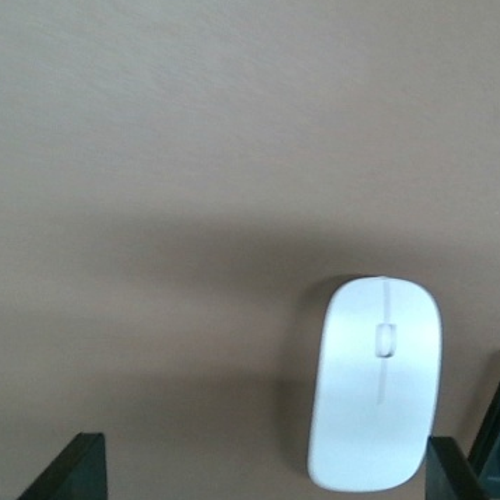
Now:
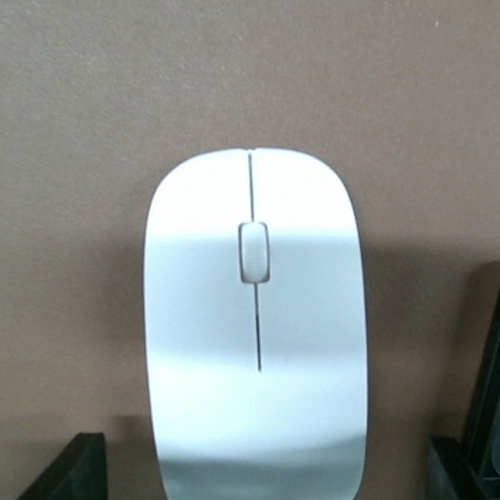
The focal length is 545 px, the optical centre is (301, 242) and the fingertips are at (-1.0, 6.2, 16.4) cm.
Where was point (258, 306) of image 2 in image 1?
[382, 370]
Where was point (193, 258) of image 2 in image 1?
[350, 340]
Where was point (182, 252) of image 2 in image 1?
[344, 336]
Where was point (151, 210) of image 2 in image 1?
[328, 311]
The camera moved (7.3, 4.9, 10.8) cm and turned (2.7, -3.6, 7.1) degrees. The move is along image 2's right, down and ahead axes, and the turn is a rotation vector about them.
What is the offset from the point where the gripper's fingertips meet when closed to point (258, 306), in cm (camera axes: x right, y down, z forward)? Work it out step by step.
Same point in image 1: (382, 370)
Lens distortion: small
With the camera's turn undone = (382, 370) rotated by (-2.7, 3.6, -7.1) degrees = (436, 386)
Parallax in x = 436 - 258 = 178 px
Pixels from centre = 436 - 301 = 135 px
Depth = (focal length × move right - pixels from centre × move ahead) / parallax = (545 × 7.3 - 135 × 10.8) / 178 = (3978.5 - 1458) / 178 = 2520.5 / 178 = 14.2 cm
Right of the camera = (x - centre x) × depth / focal length = (258 - 301) × 14.2 / 545 = -1.1 cm
Down from the camera = (y - centre y) × depth / focal length = (306 - 242) × 14.2 / 545 = 1.7 cm
From the fingertips = (right, down, depth) - fingertips = (-1.1, 1.7, 14.2) - (-1.0, 6.2, 16.4) = (-0.1, -4.5, -2.2) cm
Between the fingers? no
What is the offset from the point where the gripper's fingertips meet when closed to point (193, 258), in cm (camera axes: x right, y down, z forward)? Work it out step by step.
Same point in image 1: (350, 340)
Lens distortion: small
With the camera's turn undone = (350, 340) rotated by (-2.7, 3.6, -7.1) degrees = (399, 359)
Parallax in x = 399 - 193 = 206 px
Pixels from centre = 399 - 301 = 98 px
Depth = (focal length × move right - pixels from centre × move ahead) / parallax = (545 × 7.3 - 98 × 10.8) / 206 = (3978.5 - 1058.4) / 206 = 2920.1 / 206 = 14.2 cm
Right of the camera = (x - centre x) × depth / focal length = (193 - 301) × 14.2 / 545 = -2.8 cm
Down from the camera = (y - centre y) × depth / focal length = (258 - 242) × 14.2 / 545 = 0.4 cm
From the fingertips = (right, down, depth) - fingertips = (-2.8, 0.4, 14.2) - (-1.0, 6.2, 16.4) = (-1.8, -5.8, -2.2) cm
Between the fingers? no
